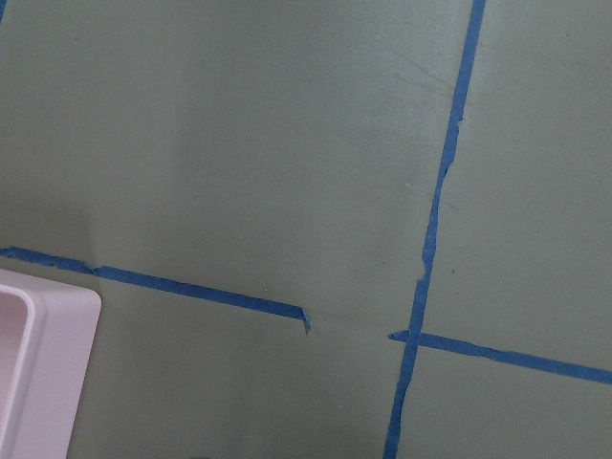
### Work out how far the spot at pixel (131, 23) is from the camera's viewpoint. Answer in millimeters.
377

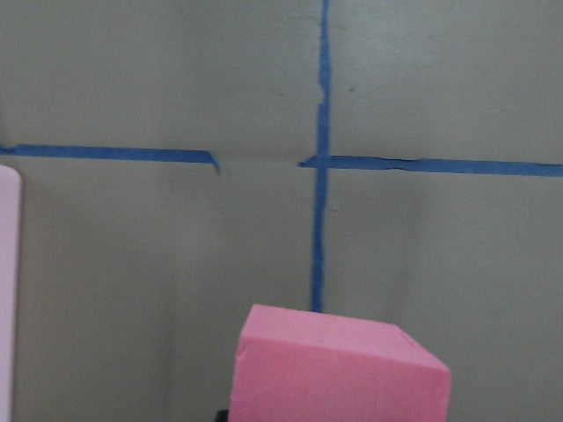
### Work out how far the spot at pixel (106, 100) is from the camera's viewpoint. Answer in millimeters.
339

